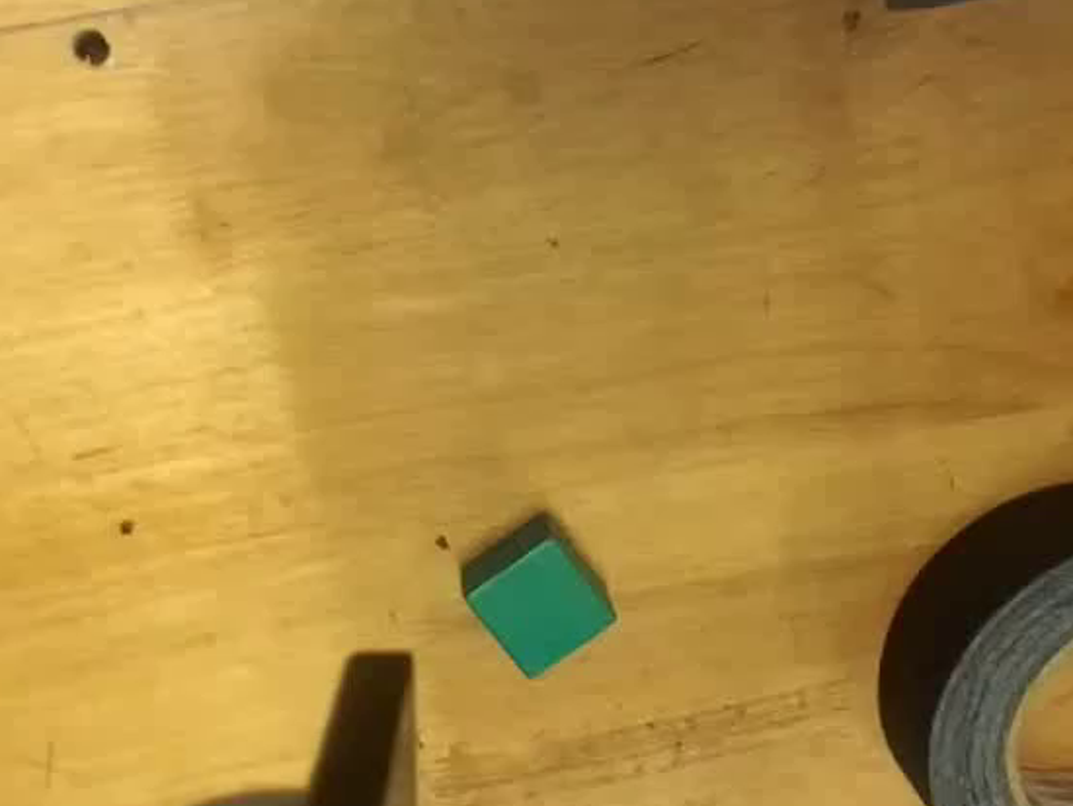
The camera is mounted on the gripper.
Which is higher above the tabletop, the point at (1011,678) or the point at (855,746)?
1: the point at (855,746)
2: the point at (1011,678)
2: the point at (1011,678)

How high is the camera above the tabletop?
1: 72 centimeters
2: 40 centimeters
2: 40 centimeters

